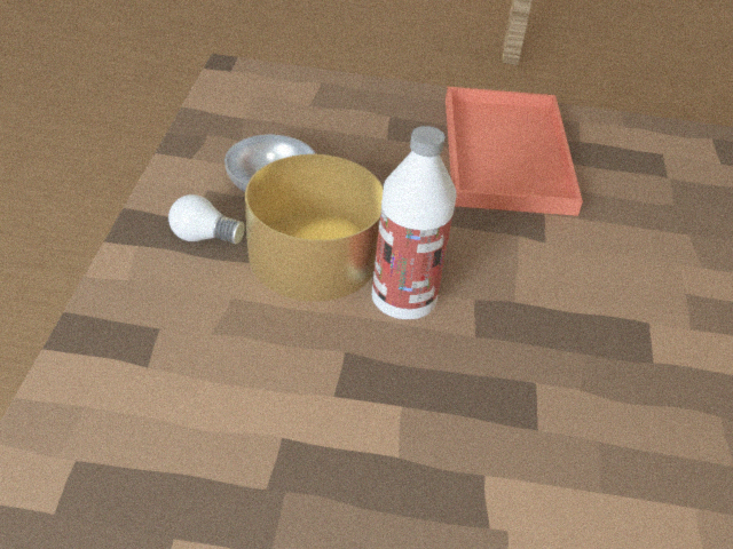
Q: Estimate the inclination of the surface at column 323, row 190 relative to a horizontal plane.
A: 88°
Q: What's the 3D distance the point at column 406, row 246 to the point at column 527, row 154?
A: 14 inches
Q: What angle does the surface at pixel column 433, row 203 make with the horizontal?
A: 61°
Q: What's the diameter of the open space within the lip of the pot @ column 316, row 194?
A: 6 inches
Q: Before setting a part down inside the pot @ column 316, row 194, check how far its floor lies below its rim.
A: 3 inches
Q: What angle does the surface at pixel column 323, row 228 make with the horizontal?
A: 0°
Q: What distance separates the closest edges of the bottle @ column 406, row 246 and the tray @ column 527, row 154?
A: 5 inches
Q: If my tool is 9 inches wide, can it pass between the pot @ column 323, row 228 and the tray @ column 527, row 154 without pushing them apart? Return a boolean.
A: False
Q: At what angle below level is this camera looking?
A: 43°
